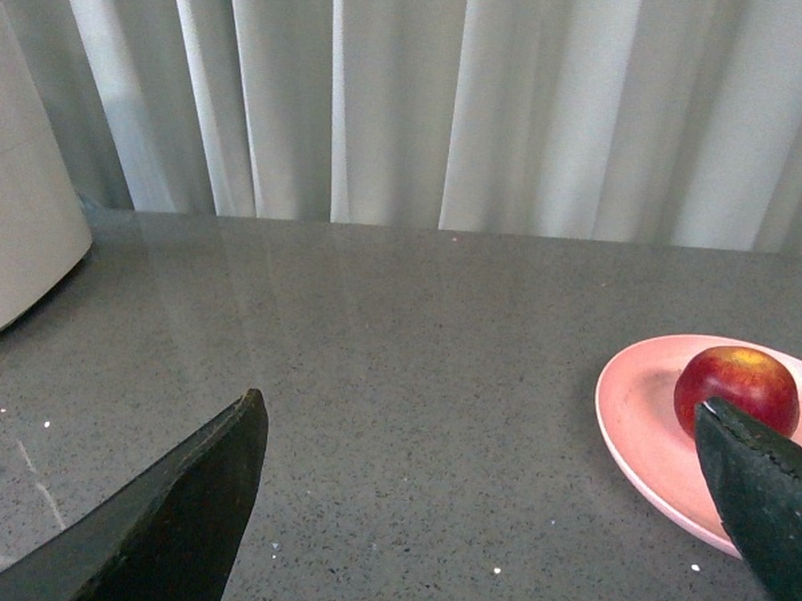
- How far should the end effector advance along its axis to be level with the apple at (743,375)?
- 0.215 m
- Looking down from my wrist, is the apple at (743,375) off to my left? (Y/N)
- N
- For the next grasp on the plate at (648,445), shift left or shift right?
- right
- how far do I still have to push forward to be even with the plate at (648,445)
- 0.218 m
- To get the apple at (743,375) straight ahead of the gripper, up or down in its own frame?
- down
